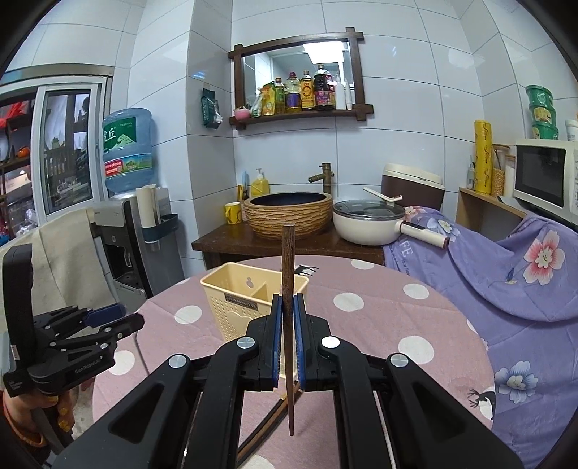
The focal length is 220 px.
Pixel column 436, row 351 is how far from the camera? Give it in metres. 0.296 m
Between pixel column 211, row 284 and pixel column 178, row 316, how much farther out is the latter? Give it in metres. 0.132 m
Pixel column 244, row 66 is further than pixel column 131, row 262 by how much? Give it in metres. 0.156 m
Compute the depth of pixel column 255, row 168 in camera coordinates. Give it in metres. 1.206 m
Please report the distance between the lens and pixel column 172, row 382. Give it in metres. 0.051 m
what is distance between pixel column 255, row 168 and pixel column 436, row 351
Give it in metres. 1.189 m
